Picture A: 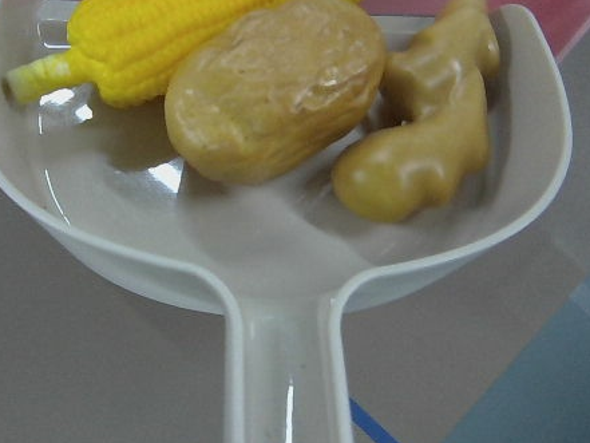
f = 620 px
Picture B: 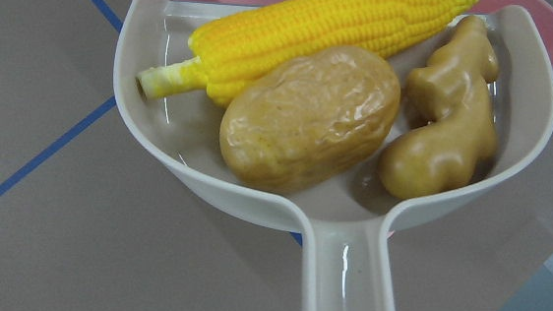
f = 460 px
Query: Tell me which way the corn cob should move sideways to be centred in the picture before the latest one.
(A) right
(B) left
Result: A
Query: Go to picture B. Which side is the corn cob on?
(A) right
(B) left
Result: A
